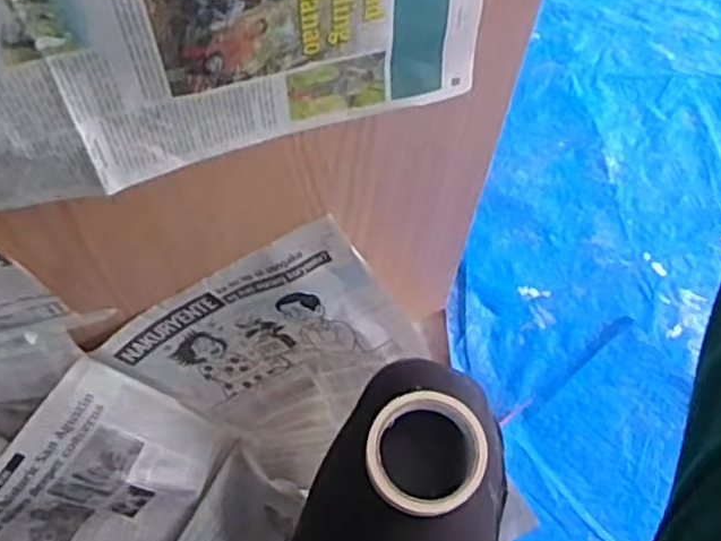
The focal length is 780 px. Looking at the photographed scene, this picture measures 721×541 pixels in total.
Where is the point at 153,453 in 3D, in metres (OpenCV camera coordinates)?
(-0.243, 0.215, 0.919)

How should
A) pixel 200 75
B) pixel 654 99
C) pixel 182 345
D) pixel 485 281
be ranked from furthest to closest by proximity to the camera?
pixel 654 99, pixel 485 281, pixel 182 345, pixel 200 75

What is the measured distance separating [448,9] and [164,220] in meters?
0.306

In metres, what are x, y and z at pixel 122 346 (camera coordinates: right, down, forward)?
(-0.253, 0.082, 0.836)

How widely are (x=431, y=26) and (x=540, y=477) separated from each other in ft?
2.189

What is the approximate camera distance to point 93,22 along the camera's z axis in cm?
43.1

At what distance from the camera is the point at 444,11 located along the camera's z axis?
50.8 cm

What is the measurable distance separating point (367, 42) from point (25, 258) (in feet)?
1.145

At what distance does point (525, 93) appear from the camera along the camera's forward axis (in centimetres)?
127.5

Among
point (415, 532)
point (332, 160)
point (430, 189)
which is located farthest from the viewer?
point (430, 189)

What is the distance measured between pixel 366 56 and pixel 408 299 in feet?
1.717

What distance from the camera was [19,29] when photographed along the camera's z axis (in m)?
0.417

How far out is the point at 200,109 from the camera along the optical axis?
20.12 inches

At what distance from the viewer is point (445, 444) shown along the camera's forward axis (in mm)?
621

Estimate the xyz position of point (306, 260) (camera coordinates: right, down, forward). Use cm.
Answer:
(-5.4, -0.9, 78.6)

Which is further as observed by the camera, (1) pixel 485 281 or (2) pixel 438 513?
(1) pixel 485 281

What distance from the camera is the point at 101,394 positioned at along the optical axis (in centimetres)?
85.6

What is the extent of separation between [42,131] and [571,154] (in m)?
0.928

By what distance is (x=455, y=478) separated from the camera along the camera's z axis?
0.612 metres

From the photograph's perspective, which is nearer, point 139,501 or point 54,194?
point 54,194

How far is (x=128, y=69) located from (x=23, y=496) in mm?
578

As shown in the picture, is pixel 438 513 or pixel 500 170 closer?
pixel 438 513

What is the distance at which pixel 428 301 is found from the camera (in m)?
1.034
